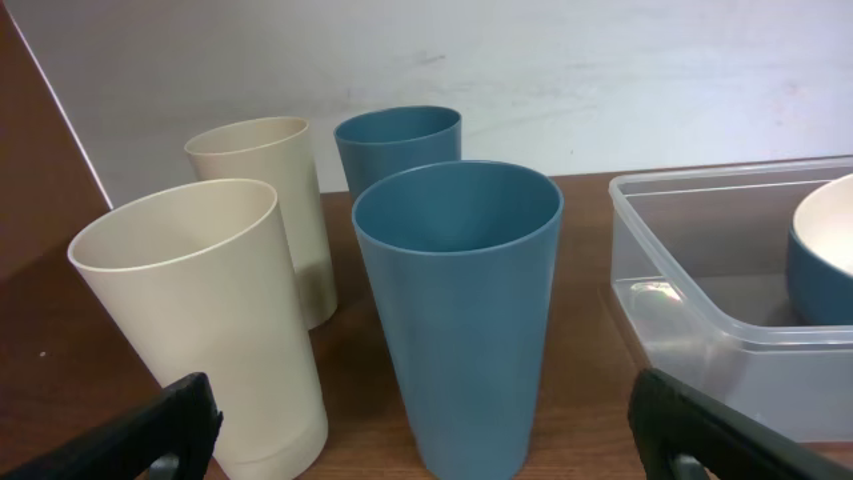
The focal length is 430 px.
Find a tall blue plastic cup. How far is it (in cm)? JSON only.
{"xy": [457, 219], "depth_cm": 24.1}
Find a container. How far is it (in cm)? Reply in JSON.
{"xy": [700, 219], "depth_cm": 35.4}
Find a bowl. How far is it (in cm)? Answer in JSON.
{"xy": [821, 227], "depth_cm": 30.3}
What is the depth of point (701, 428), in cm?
7.2
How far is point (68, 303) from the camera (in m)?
0.46
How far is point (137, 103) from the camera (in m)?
0.59
